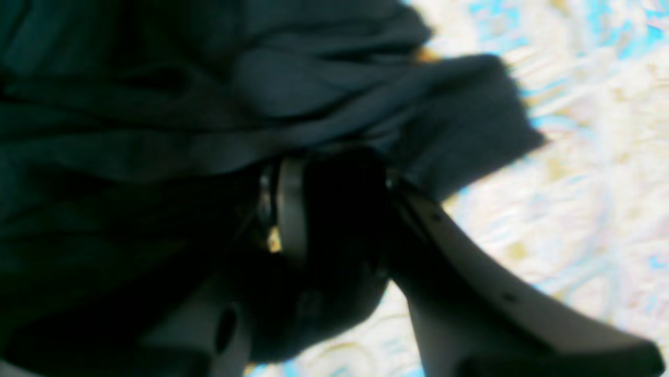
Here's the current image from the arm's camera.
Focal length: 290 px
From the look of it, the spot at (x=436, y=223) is eight centimetres from the camera.
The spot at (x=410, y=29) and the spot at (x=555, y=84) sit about eight centimetres from each other.
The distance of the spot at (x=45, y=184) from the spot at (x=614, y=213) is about twenty-seven centimetres.
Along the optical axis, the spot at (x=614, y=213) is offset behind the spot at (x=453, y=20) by three centimetres.
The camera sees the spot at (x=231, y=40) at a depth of ten centimetres.
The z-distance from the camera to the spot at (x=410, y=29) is twelve centimetres.
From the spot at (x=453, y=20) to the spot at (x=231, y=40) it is ten centimetres.
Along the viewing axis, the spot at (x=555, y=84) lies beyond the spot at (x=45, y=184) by four centimetres.
